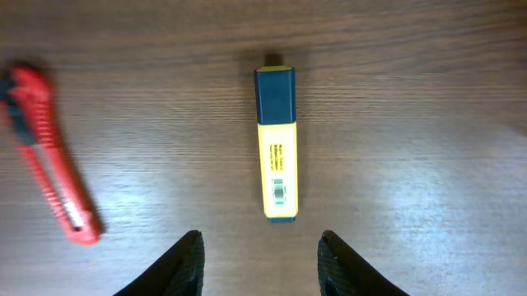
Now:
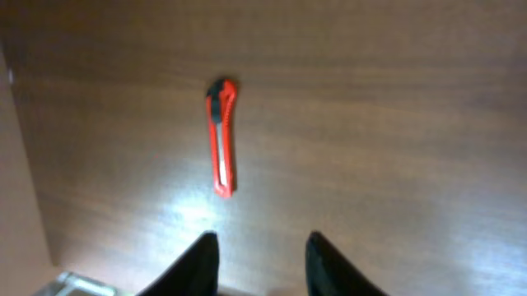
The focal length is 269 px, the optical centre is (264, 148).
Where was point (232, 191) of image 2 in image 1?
[99, 235]
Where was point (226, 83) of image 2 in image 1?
[24, 74]
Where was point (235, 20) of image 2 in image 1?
out of view
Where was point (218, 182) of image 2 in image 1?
[70, 226]
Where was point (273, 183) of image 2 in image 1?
[156, 213]
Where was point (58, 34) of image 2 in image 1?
out of view
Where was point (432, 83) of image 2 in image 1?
[356, 40]
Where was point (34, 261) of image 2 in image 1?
out of view
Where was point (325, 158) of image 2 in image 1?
[221, 169]
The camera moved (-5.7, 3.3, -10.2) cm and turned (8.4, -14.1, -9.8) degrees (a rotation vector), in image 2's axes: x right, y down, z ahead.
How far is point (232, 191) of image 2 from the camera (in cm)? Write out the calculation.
Same point in image 1: (99, 235)
Lens distortion: small
With the camera's turn undone = (99, 235) rotated by (-8.4, 14.1, 9.8) degrees = (160, 245)
Parallax in x = 160 - 232 = -72 px
Pixels from centre = 160 - 264 = -104 px
Depth = (focal length * move right - pixels from centre * move ahead) / parallax = (269 * (-5.7) - (-104) * (-10.2)) / (-72) = (-1533.3 - 1060.8) / (-72) = -2594.1 / (-72) = 36.0 cm
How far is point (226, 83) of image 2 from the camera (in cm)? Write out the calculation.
Same point in image 1: (24, 74)
Lens distortion: small
With the camera's turn undone = (24, 74) rotated by (-8.4, 14.1, 9.8) degrees = (138, 96)
Parallax in x = 138 - 226 = -88 px
Pixels from centre = 138 - 264 = -126 px
Depth = (focal length * move right - pixels from centre * move ahead) / parallax = (269 * (-5.7) - (-126) * (-10.2)) / (-88) = (-1533.3 - 1285.2) / (-88) = -2818.5 / (-88) = 32.0 cm
